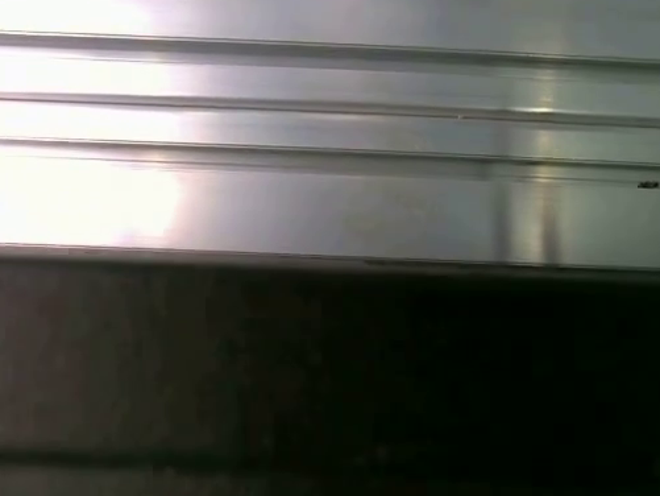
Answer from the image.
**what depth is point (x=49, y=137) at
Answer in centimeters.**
21 cm

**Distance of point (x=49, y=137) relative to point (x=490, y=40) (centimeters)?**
18 cm

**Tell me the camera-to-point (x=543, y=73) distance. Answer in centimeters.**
20 cm

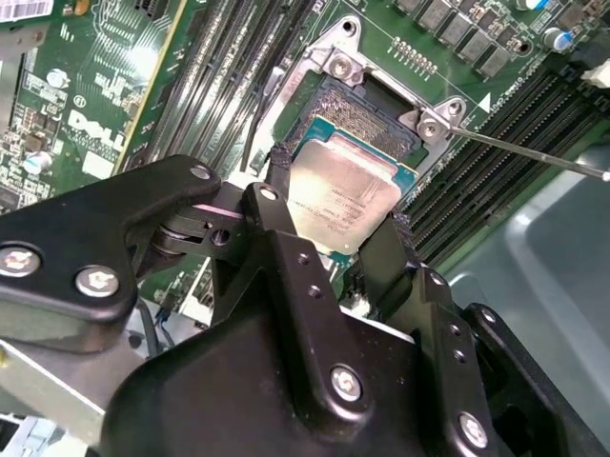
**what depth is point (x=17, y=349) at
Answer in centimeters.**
6 cm

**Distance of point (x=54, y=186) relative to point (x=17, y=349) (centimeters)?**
16 cm

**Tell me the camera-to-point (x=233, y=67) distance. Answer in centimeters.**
15 cm

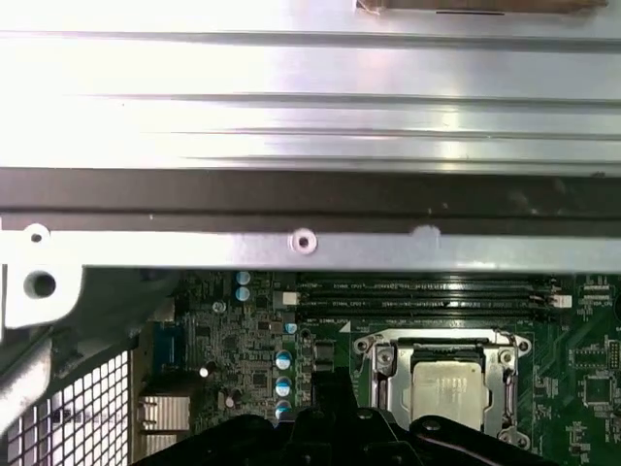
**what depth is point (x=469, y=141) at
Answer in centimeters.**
25 cm

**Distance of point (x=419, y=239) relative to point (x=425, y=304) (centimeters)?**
16 cm

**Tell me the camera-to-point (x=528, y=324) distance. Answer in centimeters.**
22 cm

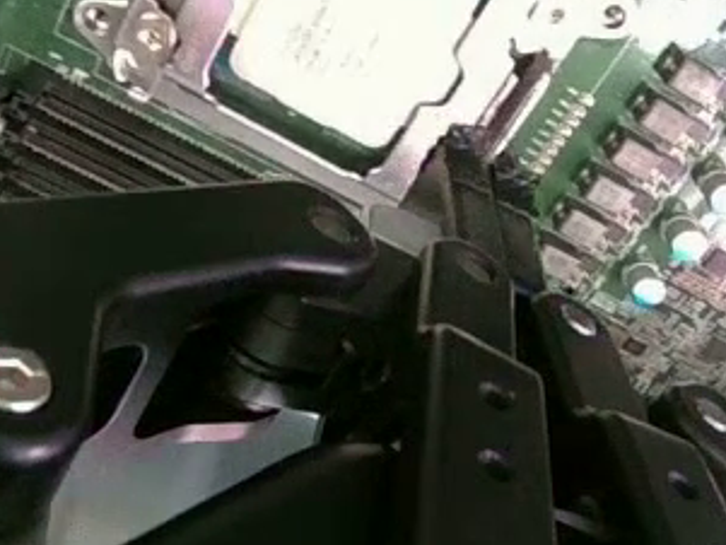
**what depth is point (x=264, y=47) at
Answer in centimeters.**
20 cm

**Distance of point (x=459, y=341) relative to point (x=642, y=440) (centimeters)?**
2 cm

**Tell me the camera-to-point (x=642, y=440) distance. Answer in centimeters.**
10 cm

